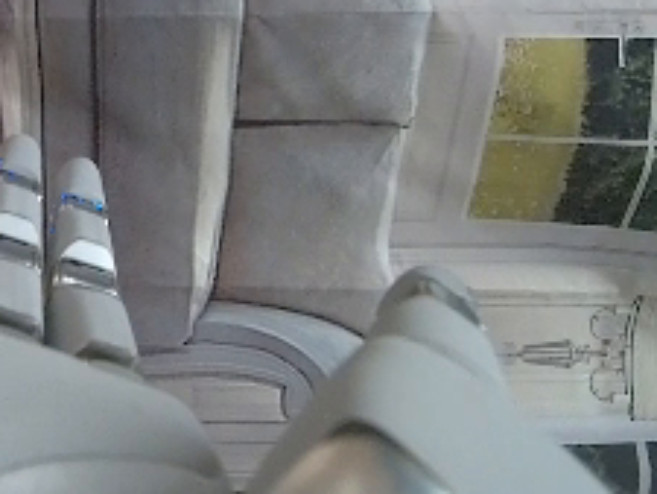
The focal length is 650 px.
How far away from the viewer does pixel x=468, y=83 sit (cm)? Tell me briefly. Looking through the camera, pixel x=468, y=83 is about 59.3 centimetres away.
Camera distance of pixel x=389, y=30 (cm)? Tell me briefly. The distance between the lens and pixel x=389, y=30 is 56.0 centimetres.
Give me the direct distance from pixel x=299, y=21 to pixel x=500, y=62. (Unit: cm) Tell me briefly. The vector from pixel x=299, y=21 to pixel x=500, y=62 has a length of 16.7 centimetres.
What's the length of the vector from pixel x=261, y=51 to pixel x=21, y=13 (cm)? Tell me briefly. distance from pixel x=261, y=51 to pixel x=21, y=13 is roughly 20.3 centimetres
